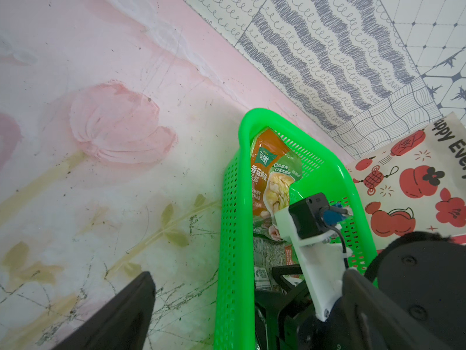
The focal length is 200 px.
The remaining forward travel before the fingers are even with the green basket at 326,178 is 25.9cm.
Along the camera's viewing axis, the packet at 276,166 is 31.9cm out.
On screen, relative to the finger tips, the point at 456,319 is lower.
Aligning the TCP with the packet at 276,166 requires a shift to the right.
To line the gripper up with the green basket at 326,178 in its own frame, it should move 14.7cm right and 8.9cm down.
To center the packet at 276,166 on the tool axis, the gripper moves 4.5cm right and 5.1cm down.
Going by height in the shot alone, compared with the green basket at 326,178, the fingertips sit lower.
